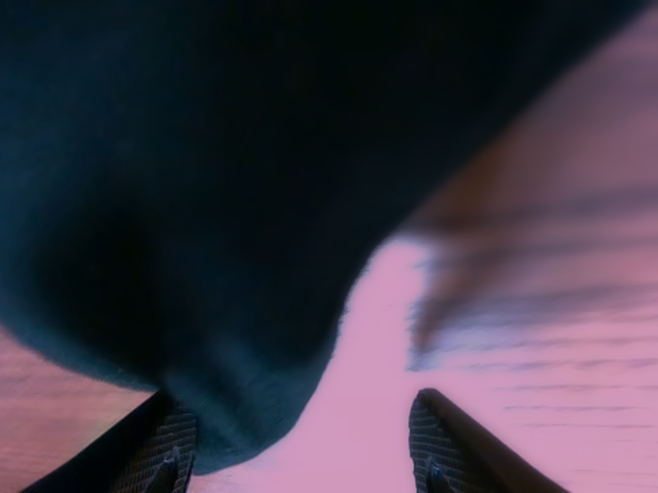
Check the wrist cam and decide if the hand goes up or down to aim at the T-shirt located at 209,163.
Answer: Up
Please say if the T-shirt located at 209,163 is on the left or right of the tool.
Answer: Left
